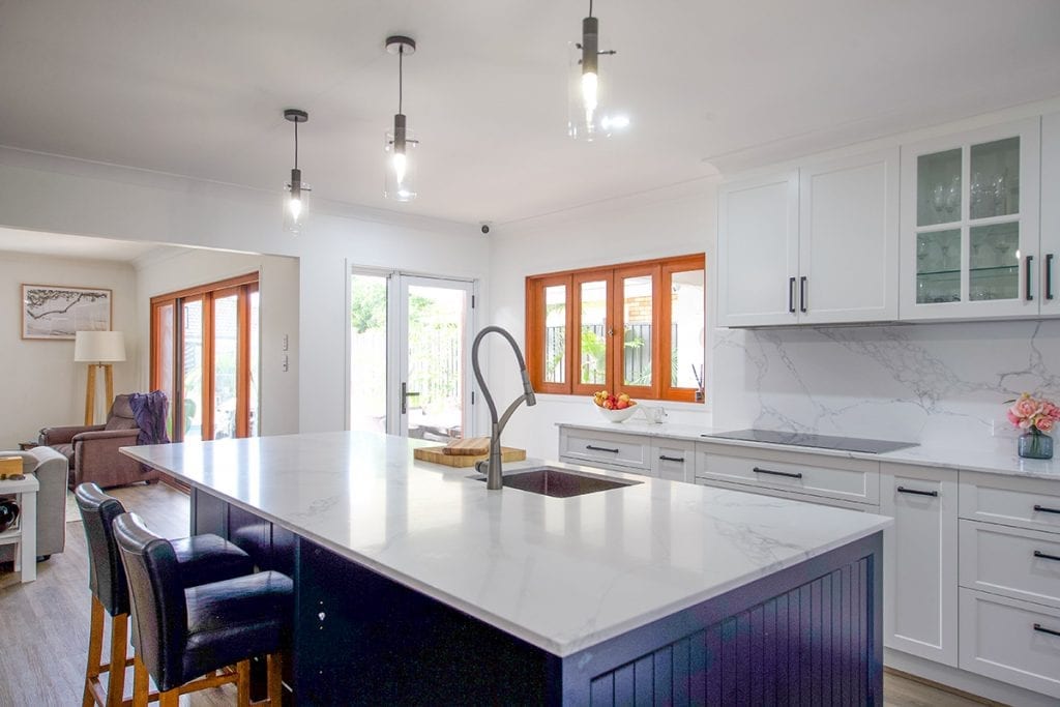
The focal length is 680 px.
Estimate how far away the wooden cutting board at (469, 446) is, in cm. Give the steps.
Opposite edges: (443, 447), (489, 447)
True size: about 16.8 cm
Size in pixels = 489 - 443 = 46 px
Distance = focal length * true size / size in pixels = 680 * 16.8 / 46 = 248.3 cm
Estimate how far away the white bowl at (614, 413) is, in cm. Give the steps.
Opposite edges: (596, 408), (637, 407)
True size: about 24.7 cm
Size in pixels = sqrt((637 - 596)^2 + (408 - 407)^2) = 41 px
Distance = focal length * true size / size in pixels = 680 * 24.7 / 41 = 409.7 cm
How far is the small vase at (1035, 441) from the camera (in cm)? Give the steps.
Opposite edges: (1017, 443), (1054, 443)
True size: about 14.4 cm
Size in pixels = 1054 - 1017 = 37 px
Distance = focal length * true size / size in pixels = 680 * 14.4 / 37 = 264.6 cm
